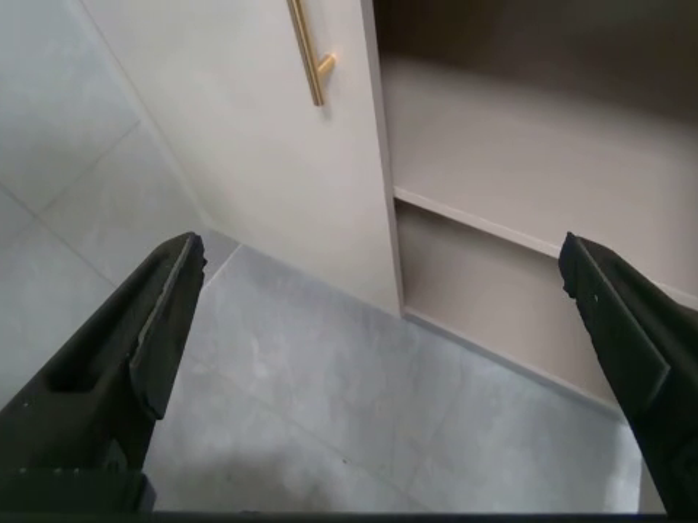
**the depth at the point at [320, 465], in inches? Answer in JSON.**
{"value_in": 30.6}

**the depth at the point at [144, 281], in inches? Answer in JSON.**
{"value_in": 3.9}

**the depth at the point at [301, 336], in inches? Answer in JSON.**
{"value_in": 34.9}

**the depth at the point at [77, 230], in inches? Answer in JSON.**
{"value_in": 27.3}

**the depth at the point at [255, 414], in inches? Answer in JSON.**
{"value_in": 33.1}

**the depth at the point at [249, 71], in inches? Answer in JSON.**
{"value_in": 17.9}

